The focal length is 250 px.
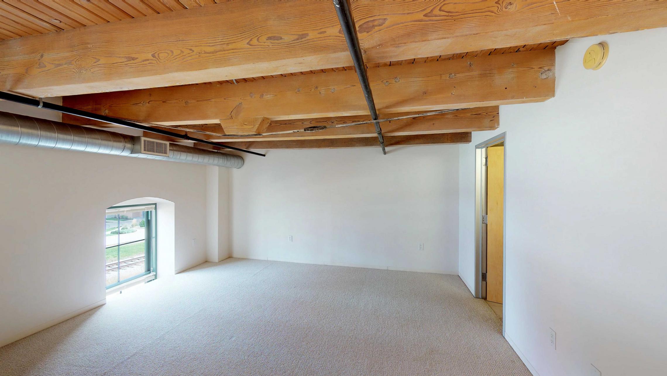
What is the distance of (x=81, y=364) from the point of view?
6.97 ft

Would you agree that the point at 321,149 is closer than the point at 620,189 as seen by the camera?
No

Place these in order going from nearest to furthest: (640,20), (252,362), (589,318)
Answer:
(640,20) → (589,318) → (252,362)

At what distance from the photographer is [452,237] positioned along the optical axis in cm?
413

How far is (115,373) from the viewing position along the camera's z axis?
6.66 feet

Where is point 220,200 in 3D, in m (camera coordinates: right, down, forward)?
(-2.25, 0.25, 4.93)

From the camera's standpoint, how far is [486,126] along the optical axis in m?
2.55

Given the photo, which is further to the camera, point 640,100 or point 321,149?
point 321,149

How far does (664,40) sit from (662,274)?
0.98 meters

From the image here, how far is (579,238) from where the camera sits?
1.48 meters

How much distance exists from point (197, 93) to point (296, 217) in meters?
3.05

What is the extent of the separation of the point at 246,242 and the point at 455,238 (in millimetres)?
3963

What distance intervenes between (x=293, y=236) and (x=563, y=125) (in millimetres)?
4180

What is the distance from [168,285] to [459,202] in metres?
4.76

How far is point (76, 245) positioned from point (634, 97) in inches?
191

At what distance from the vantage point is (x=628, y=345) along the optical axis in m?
1.19

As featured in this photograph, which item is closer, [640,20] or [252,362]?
[640,20]

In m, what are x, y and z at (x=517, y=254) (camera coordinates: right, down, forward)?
(1.64, 0.59, 2.20)

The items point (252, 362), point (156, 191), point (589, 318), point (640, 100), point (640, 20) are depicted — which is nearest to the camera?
point (640, 20)

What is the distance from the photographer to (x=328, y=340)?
246cm

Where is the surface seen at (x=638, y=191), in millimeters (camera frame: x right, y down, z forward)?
(1399, 14, 1135)

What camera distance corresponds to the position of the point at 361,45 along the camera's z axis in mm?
1017

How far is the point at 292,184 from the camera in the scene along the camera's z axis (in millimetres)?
4824
